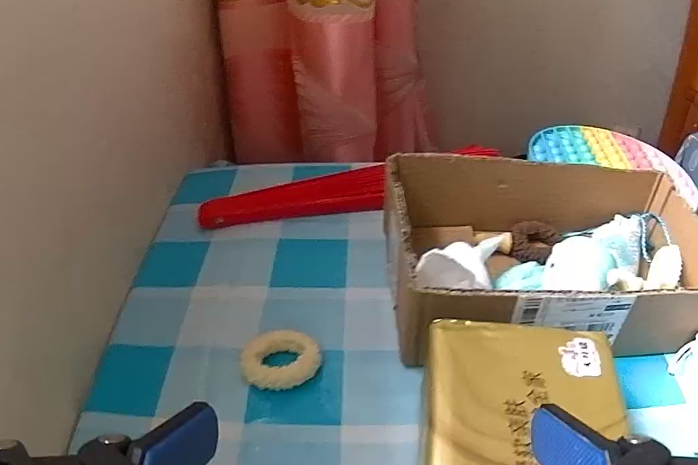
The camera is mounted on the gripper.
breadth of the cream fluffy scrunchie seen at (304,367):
4.8 centimetres.
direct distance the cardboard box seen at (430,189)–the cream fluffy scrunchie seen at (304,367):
16.3 centimetres.
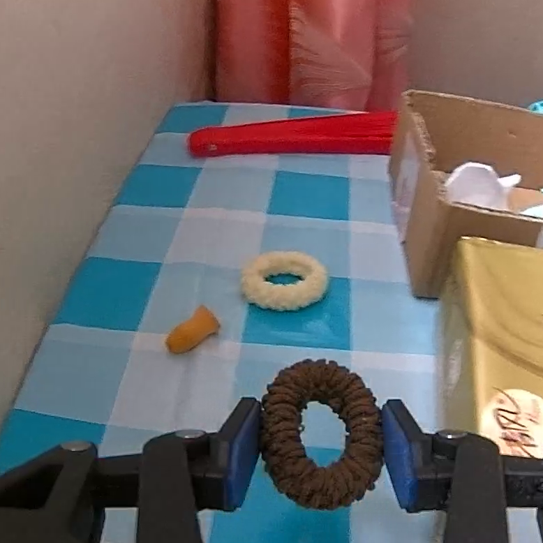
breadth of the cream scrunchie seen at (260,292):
4.6 centimetres.
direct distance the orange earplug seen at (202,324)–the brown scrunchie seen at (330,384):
11.9 centimetres.
